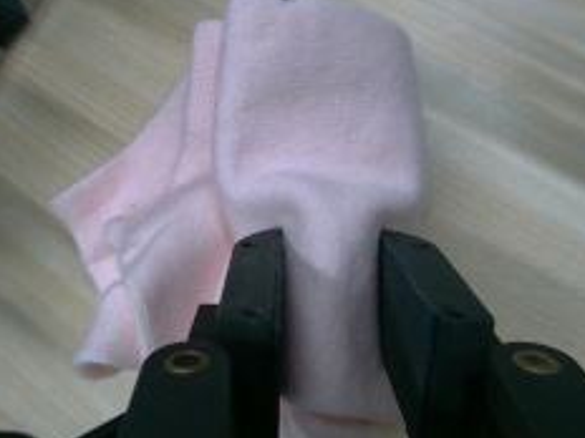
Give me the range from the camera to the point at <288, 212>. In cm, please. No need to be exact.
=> About 10 centimetres.
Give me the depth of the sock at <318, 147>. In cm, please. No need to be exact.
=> Maybe 10 centimetres.
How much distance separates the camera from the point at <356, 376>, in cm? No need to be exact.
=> Its depth is about 10 centimetres.
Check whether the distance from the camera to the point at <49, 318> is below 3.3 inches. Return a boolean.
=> False
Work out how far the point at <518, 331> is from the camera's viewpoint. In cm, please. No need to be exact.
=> It's 12 centimetres away.
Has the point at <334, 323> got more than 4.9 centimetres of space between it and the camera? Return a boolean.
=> True
